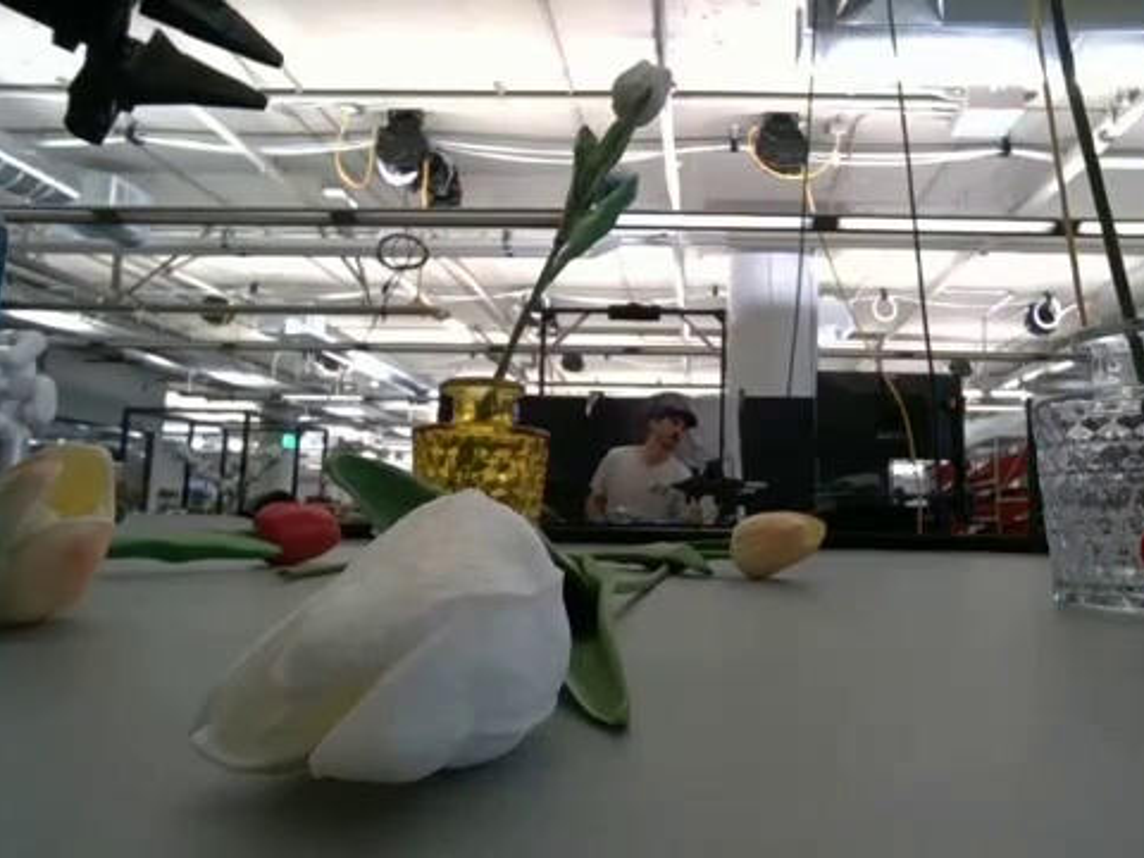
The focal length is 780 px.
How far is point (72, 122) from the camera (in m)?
0.49
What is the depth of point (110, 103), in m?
0.51
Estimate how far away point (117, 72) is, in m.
0.47
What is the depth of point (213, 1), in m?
0.46
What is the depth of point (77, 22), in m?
0.44
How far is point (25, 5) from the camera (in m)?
0.43
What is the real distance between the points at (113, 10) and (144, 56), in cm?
3.7
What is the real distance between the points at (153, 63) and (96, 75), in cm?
3.2
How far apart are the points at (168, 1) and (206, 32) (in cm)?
2.4
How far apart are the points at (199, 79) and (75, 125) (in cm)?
8.1
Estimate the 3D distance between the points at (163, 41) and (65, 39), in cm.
5.9
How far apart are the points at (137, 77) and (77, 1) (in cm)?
4.8
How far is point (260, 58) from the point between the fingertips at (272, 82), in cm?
2.3
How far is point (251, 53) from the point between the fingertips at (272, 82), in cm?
2.7
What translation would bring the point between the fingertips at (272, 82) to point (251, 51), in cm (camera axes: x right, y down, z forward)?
0.2, -0.6, -2.8
